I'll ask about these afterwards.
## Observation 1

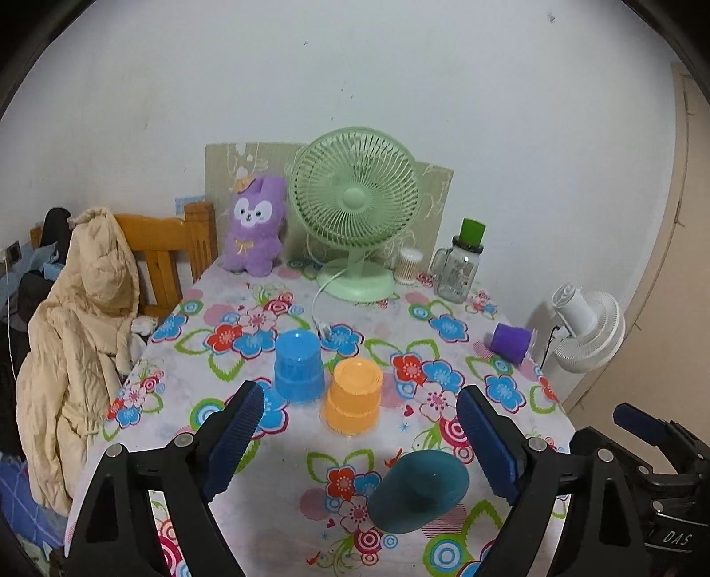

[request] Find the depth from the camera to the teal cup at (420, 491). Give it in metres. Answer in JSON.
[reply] {"answer_m": 0.158}
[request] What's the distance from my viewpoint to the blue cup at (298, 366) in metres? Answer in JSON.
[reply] {"answer_m": 0.294}
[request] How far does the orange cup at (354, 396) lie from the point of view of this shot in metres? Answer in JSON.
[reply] {"answer_m": 0.266}
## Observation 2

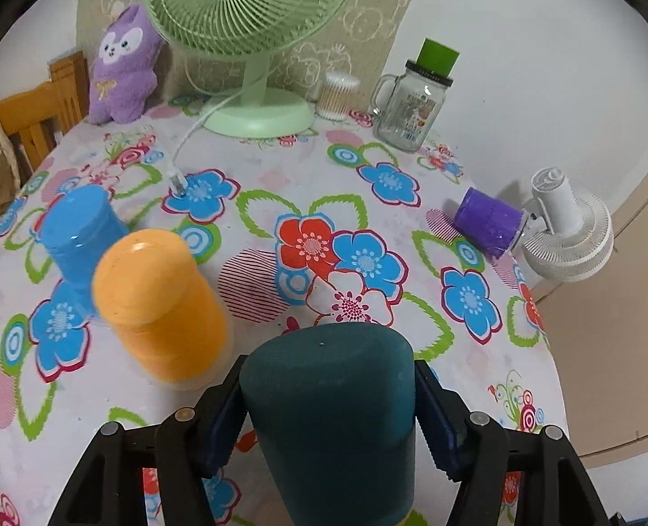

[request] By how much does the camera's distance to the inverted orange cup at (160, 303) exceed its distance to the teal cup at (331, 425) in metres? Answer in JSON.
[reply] {"answer_m": 0.025}
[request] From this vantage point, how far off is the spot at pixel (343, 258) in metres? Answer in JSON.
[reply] {"answer_m": 0.239}
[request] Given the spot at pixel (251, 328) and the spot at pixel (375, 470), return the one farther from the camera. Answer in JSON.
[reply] {"answer": "spot at pixel (251, 328)"}
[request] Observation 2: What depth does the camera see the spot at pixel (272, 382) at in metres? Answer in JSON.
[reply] {"answer_m": 0.081}
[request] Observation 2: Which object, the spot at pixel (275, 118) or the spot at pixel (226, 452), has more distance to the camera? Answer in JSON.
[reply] {"answer": "spot at pixel (275, 118)"}
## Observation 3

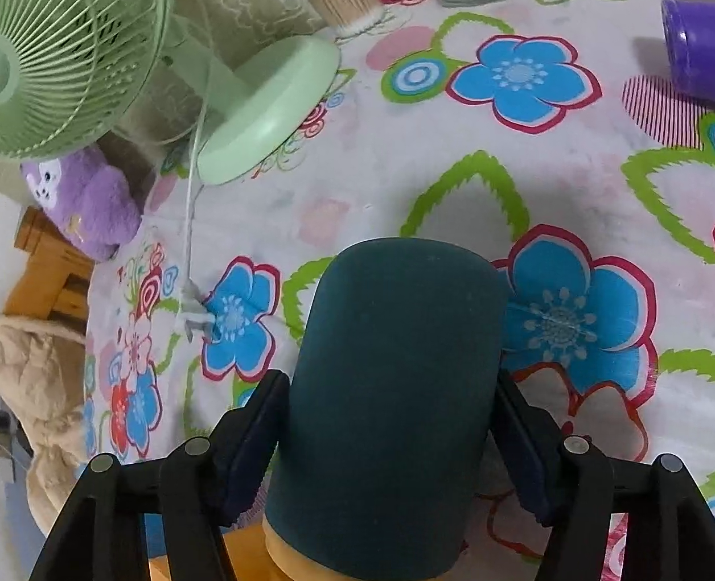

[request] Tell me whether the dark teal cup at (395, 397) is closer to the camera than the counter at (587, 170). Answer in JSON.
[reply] {"answer": true}
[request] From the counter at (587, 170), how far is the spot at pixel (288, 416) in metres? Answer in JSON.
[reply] {"answer_m": 0.153}
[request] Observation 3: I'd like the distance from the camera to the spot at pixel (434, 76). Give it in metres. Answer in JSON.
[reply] {"answer_m": 0.187}
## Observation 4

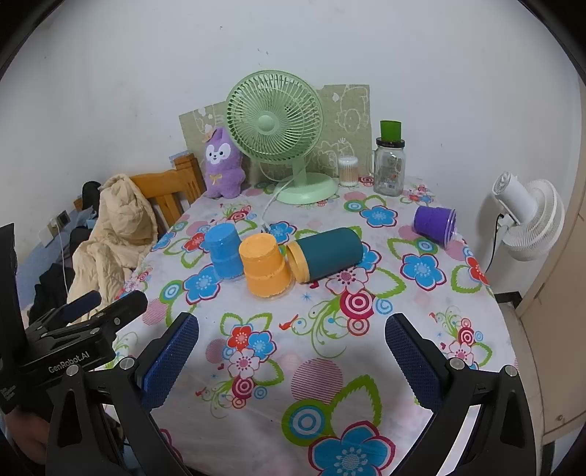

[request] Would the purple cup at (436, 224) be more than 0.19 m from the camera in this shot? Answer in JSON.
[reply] {"answer": true}
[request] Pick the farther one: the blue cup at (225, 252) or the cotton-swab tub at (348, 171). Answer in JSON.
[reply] {"answer": "cotton-swab tub"}
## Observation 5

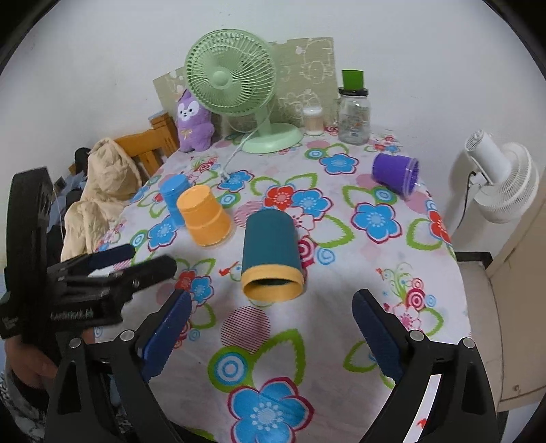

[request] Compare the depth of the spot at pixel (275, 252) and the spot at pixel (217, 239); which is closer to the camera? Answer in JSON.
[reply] {"answer": "spot at pixel (275, 252)"}
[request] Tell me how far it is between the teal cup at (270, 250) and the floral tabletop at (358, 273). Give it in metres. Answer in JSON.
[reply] {"answer_m": 0.116}
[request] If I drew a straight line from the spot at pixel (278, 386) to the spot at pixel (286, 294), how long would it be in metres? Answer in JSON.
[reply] {"answer_m": 0.109}
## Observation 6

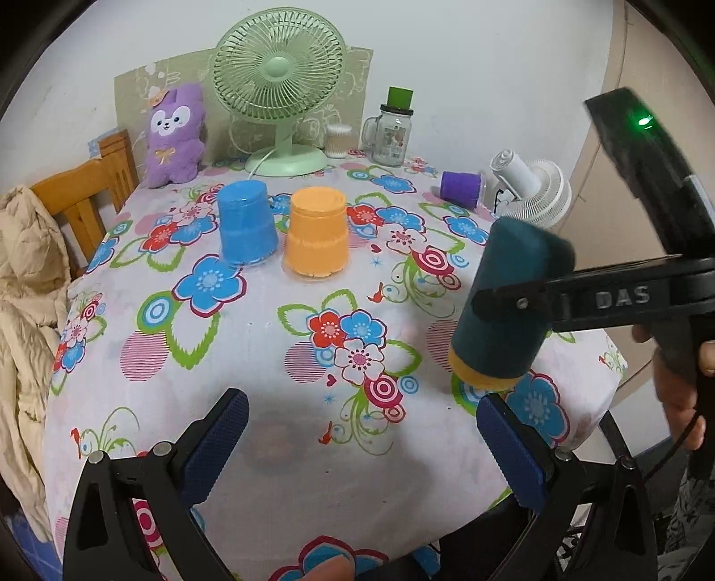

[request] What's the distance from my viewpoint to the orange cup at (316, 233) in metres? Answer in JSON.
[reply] {"answer_m": 0.240}
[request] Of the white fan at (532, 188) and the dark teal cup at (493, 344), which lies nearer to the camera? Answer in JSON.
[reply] {"answer": "dark teal cup"}
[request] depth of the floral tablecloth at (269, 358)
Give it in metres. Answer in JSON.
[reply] {"answer_m": 0.214}
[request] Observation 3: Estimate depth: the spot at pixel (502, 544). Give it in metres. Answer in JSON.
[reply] {"answer_m": 0.096}
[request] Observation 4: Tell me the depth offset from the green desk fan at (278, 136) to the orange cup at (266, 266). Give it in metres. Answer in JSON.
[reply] {"answer_m": -0.118}
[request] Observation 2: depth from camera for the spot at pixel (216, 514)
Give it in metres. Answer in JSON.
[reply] {"answer_m": 0.103}
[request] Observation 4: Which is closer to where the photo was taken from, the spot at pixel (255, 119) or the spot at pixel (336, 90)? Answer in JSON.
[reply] {"answer": "spot at pixel (255, 119)"}
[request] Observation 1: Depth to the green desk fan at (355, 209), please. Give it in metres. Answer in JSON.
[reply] {"answer_m": 0.407}
